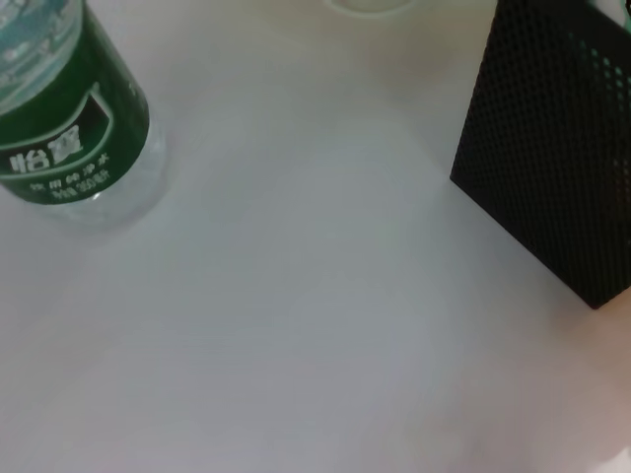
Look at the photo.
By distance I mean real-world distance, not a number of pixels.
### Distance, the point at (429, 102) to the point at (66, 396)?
17.3 cm

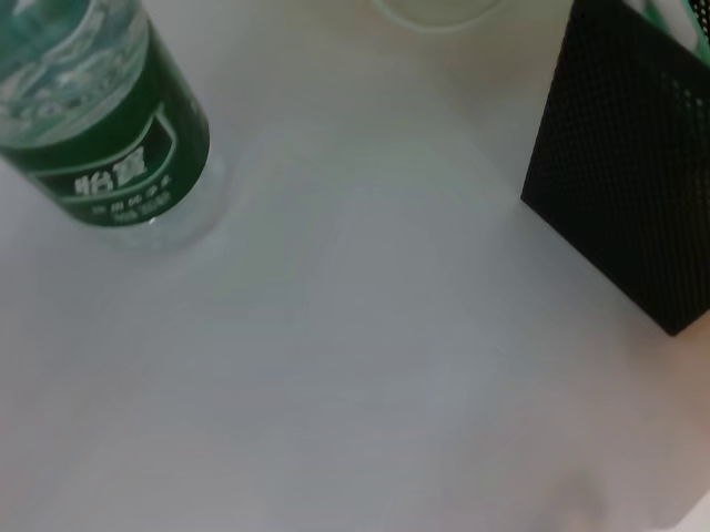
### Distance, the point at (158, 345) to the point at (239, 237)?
4.8 cm

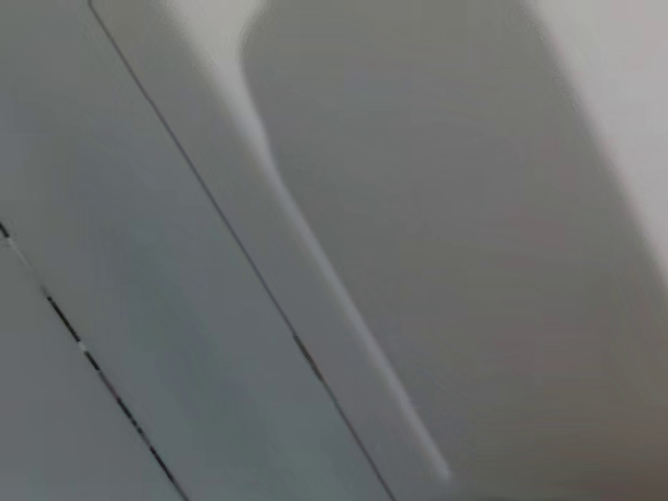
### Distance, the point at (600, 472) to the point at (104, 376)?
61.8 cm

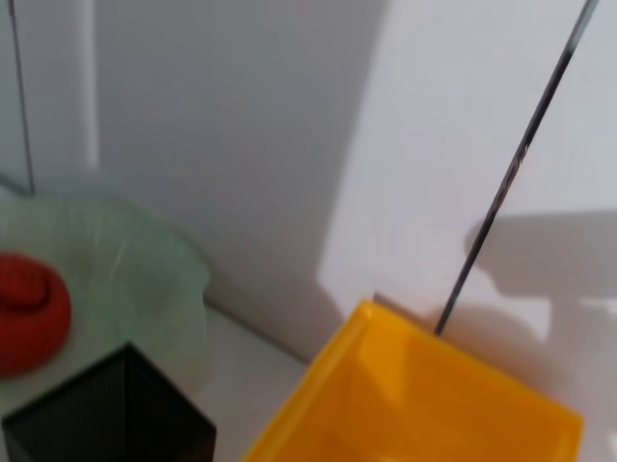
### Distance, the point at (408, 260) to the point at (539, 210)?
9.4 cm

